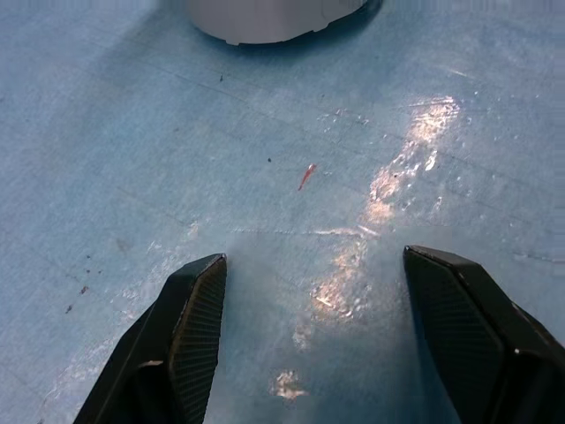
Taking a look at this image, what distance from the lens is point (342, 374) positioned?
9.6 centimetres

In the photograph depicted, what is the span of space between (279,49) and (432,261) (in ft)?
0.348

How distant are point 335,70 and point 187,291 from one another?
100 millimetres

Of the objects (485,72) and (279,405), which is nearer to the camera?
(279,405)

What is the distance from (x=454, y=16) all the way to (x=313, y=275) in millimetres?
115

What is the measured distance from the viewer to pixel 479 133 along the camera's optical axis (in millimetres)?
115

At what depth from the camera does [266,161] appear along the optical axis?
0.124 meters

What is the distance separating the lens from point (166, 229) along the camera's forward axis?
0.120m

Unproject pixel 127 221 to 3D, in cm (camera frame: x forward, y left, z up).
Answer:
(12.4, 5.5, -0.2)

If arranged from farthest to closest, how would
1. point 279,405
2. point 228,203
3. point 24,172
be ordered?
point 24,172 > point 228,203 > point 279,405

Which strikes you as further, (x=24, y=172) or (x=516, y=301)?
(x=24, y=172)

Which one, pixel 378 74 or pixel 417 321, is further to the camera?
pixel 378 74

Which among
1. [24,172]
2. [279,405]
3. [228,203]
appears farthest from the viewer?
[24,172]

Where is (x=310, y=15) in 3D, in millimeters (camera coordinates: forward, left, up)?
(125, -10, 73)

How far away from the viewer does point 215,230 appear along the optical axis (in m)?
0.117

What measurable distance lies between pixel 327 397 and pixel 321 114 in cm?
9.2

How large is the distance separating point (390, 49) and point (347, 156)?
0.166 feet

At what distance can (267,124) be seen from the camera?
0.129 m

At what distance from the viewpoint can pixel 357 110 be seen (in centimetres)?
12.5

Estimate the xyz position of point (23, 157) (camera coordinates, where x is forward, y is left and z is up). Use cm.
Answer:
(14.4, 10.7, 2.5)

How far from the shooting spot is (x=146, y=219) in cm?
12.3

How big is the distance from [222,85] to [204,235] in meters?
0.065

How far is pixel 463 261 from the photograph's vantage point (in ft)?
0.283
